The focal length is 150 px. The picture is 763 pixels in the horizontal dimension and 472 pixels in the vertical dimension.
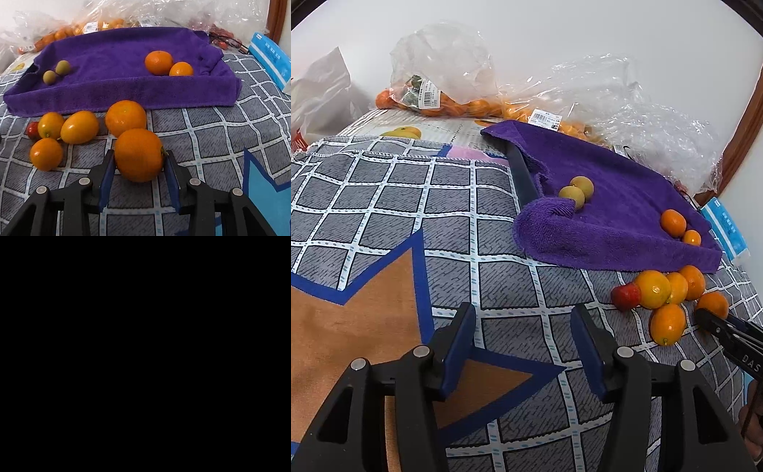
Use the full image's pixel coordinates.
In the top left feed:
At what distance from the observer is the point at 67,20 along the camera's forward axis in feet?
1.25

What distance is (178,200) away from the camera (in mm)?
68

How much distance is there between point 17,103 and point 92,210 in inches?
7.28

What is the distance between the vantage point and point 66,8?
350 millimetres

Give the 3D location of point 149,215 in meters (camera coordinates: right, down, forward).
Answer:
(0.004, 0.075, 0.095)

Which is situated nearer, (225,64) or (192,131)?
(192,131)

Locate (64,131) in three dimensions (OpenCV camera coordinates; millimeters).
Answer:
(-79, 14, 127)

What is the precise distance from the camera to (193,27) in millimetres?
302

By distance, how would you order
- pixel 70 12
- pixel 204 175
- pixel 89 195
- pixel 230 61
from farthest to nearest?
pixel 70 12, pixel 230 61, pixel 204 175, pixel 89 195

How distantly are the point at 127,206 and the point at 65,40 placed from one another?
0.34 metres

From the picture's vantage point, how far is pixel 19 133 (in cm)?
14.4

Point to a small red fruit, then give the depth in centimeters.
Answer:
(33, 129), 13.2 centimeters

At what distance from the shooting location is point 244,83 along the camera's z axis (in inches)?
7.48

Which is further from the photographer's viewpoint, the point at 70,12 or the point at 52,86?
the point at 70,12

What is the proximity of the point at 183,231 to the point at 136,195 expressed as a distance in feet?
0.16

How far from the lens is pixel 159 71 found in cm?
19.5

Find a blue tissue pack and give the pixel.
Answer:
[277,66]

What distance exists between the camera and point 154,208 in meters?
0.10

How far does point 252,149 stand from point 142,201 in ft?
0.42

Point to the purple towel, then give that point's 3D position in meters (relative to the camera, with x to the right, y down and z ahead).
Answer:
[118, 59], at (-0.047, -0.102, 0.238)
